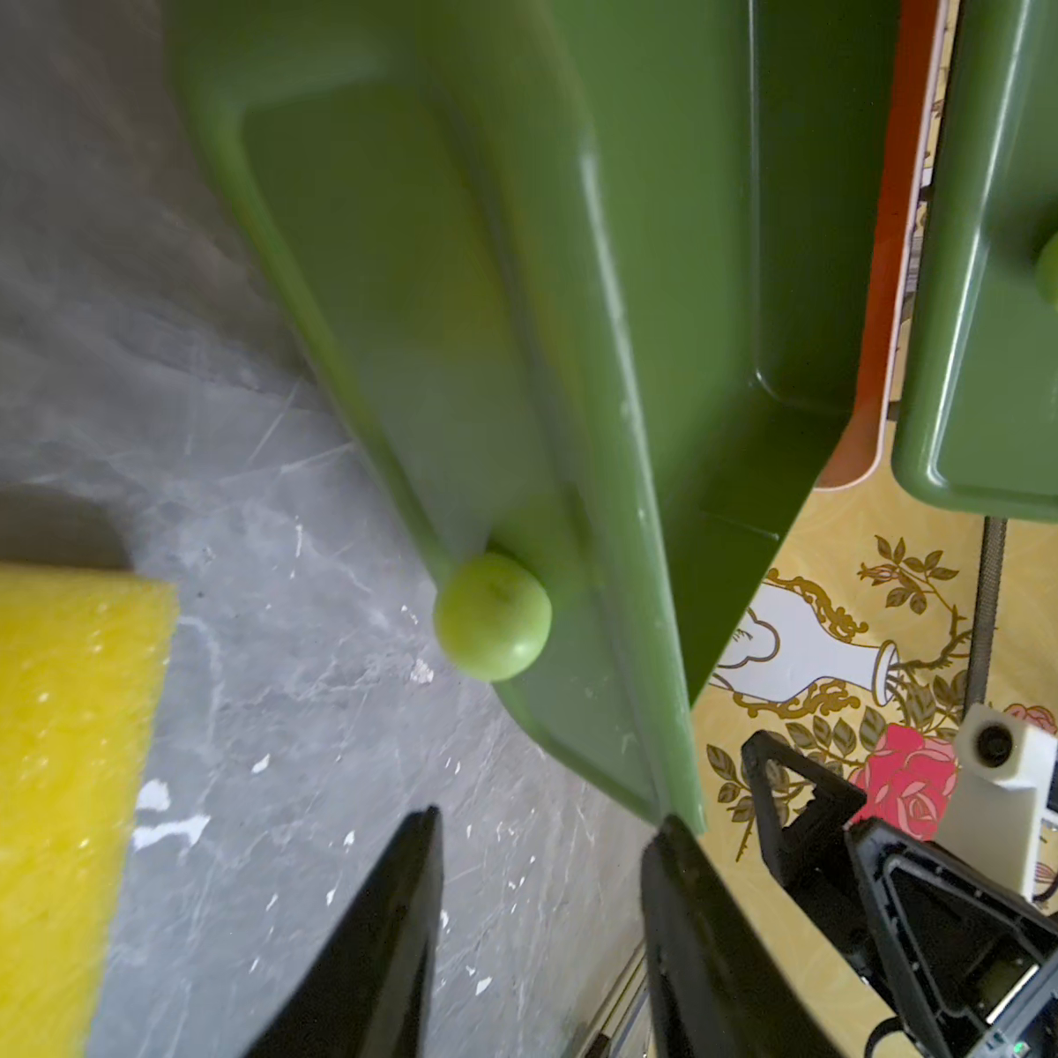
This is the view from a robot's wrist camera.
> Would the round knob at pixel (492, 620) make it through a 1 centimetre-wide passage? True or false?
False
